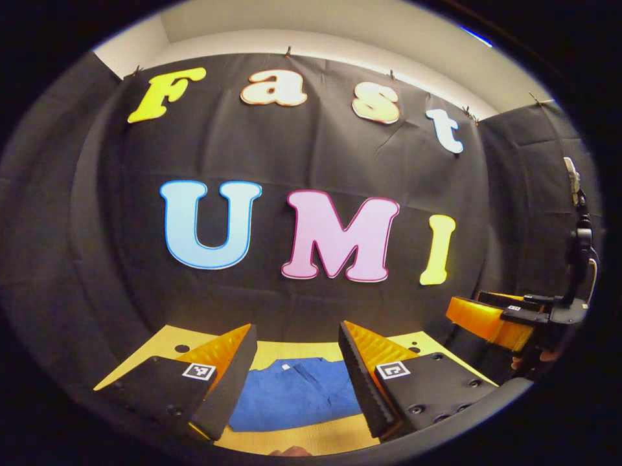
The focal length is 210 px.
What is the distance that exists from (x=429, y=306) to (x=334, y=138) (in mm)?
837

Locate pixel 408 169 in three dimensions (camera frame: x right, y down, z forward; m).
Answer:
(0.366, -0.269, 0.679)

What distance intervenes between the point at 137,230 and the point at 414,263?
105.5cm

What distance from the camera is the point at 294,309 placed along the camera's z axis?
675mm

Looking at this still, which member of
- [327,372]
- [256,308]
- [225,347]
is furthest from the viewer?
[256,308]

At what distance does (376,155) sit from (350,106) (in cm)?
24.5

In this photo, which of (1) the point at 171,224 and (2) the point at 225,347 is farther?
(1) the point at 171,224

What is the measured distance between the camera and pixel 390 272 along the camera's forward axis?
2.283 feet

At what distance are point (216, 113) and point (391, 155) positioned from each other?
0.66 m

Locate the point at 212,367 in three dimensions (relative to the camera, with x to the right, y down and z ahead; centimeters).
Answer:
(-4.4, 7.0, 6.8)

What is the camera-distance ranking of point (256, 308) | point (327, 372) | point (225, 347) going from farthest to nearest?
point (256, 308) → point (327, 372) → point (225, 347)

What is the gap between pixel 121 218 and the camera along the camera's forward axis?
56.0 centimetres

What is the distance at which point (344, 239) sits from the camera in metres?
0.66

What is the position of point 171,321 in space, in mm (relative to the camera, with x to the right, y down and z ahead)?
(-561, 408, 629)

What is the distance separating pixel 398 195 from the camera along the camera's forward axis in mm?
678

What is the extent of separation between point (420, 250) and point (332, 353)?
0.53m

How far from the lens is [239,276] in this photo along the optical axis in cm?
64.0

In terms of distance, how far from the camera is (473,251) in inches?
29.01

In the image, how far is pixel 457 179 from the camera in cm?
70.1

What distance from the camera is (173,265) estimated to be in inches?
23.89

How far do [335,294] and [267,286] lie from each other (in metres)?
0.24

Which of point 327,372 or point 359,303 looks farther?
point 359,303
